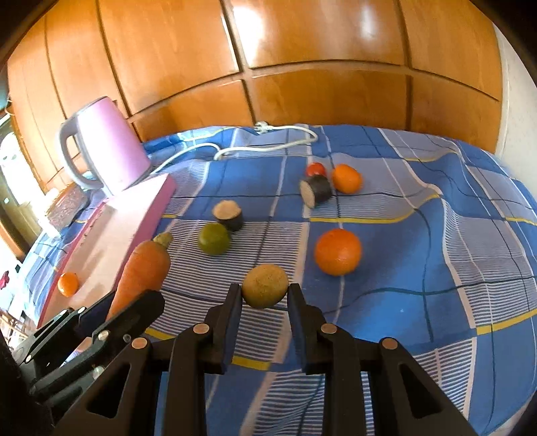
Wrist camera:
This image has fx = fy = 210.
- Using a depth slice that isolates whichever of the small tan-green round fruit at (265, 283) and the pink kettle is nearer, would the slice exclude the pink kettle?
- yes
- With equal real widths, which would appear wider in the image: the pink kettle or the small tan-green round fruit at (265, 283)?
- the small tan-green round fruit
- Taking x to grow rightward, would the offset dx = x_centre - x_object for the pink kettle be positive or negative?
- positive
- Excluding the object nearer the left edge of the view, which one remains, the pink kettle or the small tan-green round fruit at (265, 283)?
- the small tan-green round fruit
